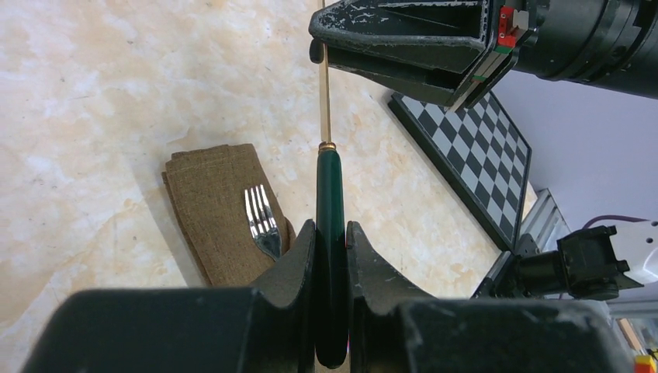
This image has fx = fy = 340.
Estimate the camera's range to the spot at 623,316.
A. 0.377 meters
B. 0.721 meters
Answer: B.
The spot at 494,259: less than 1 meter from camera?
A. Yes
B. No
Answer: A.
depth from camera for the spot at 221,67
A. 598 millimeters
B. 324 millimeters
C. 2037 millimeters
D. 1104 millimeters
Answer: B.
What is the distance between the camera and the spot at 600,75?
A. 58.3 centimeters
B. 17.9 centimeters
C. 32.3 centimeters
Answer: B.
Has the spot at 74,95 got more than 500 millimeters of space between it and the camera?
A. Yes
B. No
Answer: B.
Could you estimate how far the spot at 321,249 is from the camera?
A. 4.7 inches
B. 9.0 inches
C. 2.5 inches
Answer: A.
